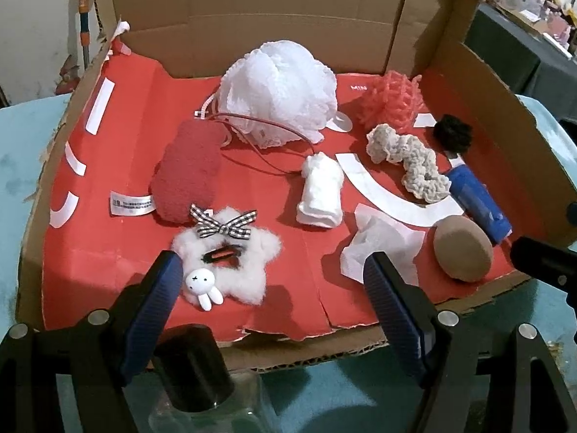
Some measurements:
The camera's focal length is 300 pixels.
In the camera image, which one lacks the other on its left side: the black cap near [200, 369] or the cream scrunchie? Return JSON.
=> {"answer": "the black cap"}
If the wrist rolled 180 degrees so the camera is upside down, would the cream scrunchie show up to the left or right of the black cap near [200, 369]? Return JSON.
=> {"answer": "left"}
